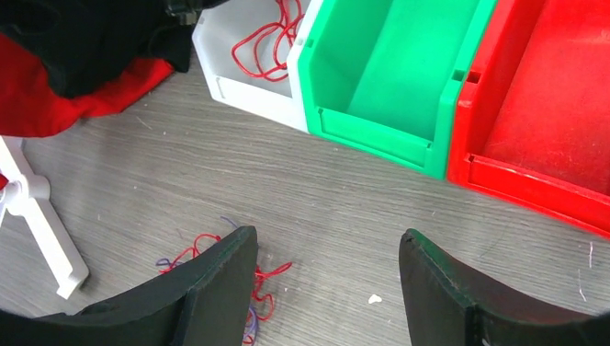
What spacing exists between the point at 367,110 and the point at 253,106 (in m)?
0.104

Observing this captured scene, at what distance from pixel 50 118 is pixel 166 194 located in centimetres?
21.5

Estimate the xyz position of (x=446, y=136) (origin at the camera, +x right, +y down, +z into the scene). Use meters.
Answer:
(0.090, -0.023, 0.248)

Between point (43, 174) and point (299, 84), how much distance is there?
0.466 metres

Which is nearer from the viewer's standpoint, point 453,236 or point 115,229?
point 453,236

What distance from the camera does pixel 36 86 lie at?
525mm

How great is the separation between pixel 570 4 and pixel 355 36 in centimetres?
15.8

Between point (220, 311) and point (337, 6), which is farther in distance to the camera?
point (337, 6)

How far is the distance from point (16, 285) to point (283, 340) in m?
0.438

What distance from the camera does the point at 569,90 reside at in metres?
0.267

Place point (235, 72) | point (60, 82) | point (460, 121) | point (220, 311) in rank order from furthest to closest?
point (60, 82), point (235, 72), point (460, 121), point (220, 311)

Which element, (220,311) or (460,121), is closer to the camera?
(220,311)

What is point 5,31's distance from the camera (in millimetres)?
347

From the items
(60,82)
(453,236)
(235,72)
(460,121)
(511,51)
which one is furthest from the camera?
(60,82)

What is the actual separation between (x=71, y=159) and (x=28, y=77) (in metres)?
0.111

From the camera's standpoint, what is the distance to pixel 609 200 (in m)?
0.206

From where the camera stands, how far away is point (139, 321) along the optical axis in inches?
2.52

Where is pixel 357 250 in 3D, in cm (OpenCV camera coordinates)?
(4.4, 6.4, 32.4)

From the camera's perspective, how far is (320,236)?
345 millimetres

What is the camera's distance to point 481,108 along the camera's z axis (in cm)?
24.1

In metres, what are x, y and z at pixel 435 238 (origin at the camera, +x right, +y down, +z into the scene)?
(0.100, 0.050, 0.294)

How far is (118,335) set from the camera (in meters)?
0.056

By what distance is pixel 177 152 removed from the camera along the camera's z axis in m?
0.456
